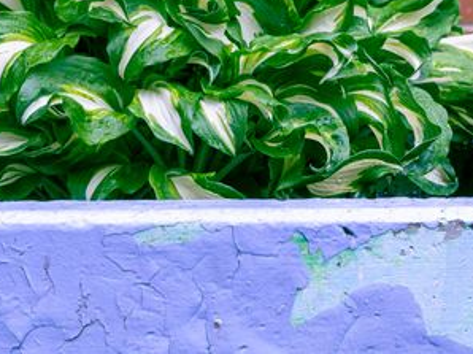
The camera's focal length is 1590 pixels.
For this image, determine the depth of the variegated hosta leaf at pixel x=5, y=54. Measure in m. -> 1.98 m.
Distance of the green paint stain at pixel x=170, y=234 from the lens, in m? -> 1.82 m.
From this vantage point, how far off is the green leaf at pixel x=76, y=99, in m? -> 1.96 m.
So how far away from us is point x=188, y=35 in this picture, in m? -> 2.00 m.
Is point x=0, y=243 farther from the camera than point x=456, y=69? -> No.
